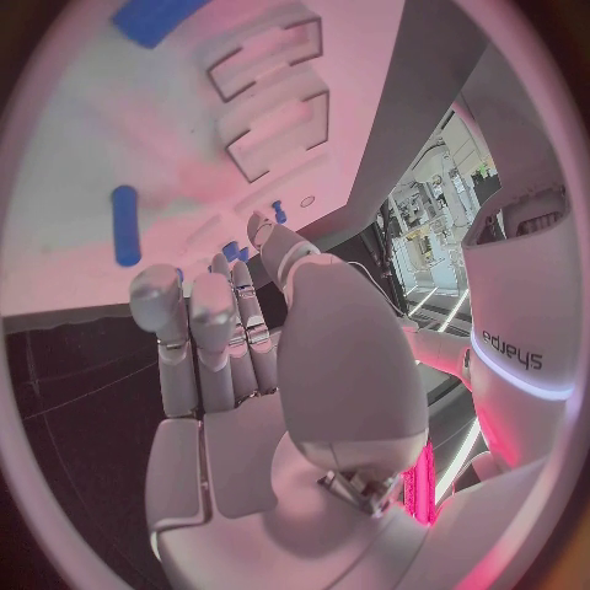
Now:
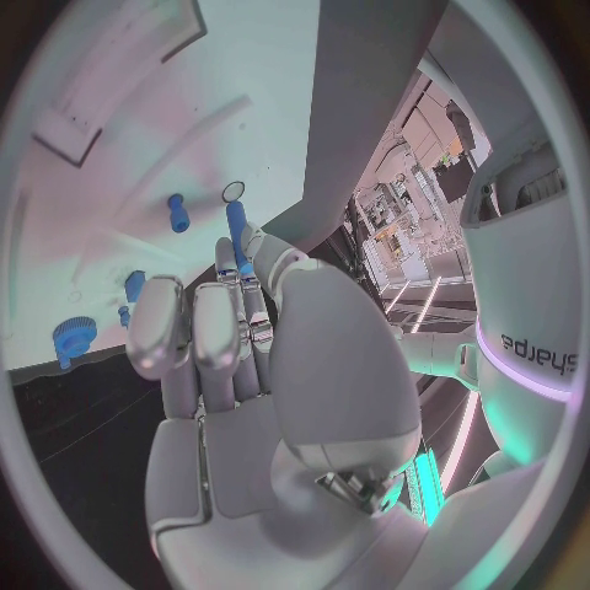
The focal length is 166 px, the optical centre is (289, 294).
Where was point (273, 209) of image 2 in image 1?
[325, 210]
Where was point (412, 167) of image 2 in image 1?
[450, 171]
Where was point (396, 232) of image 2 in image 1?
[428, 235]
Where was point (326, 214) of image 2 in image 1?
[362, 214]
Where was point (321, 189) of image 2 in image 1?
[360, 197]
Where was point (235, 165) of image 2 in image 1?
[311, 185]
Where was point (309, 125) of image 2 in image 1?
[358, 162]
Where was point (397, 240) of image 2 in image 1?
[429, 242]
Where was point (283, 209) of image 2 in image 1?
[331, 210]
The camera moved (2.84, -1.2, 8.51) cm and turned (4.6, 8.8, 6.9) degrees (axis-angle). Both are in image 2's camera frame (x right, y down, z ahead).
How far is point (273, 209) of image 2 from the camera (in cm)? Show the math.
Same point in image 1: (325, 210)
Lens distortion: too large to triangulate
Estimated depth ≈ 21.4 cm
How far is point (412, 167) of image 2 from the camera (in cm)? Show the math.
Same point in image 1: (450, 171)
Lens distortion: too large to triangulate
Estimated depth ≈ 189.7 cm
